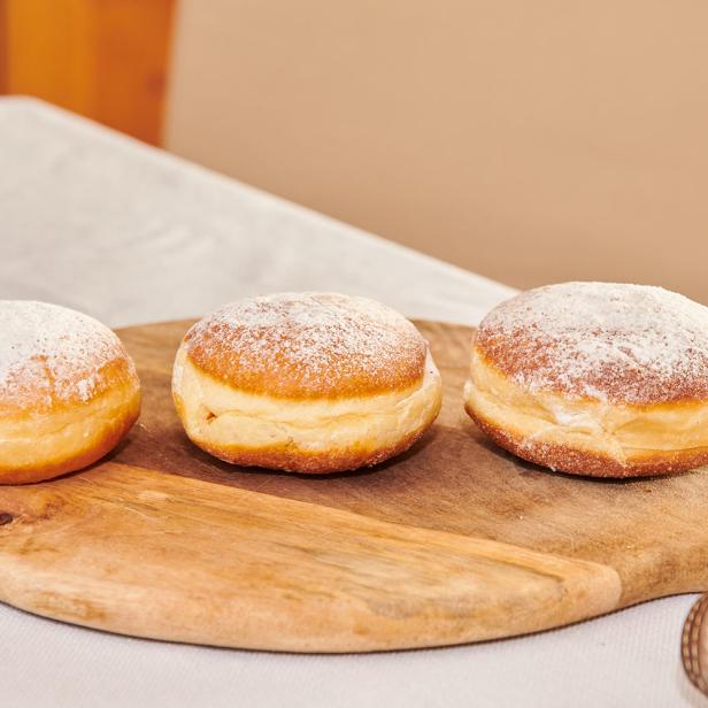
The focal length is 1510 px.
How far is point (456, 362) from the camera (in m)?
0.62
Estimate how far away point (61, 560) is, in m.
0.45
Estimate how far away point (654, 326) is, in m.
0.52
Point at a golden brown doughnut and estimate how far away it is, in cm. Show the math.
Pixel: (306, 383)
Endpoints: (172, 381), (439, 385)
Size in the image = √((439 − 172)² + (385 − 381)²) = 267 px
Physical size ≈ 8.9 cm
Depth = focal length × physical size / size in the image = 1510 × 8.9 / 267 = 50.3 cm
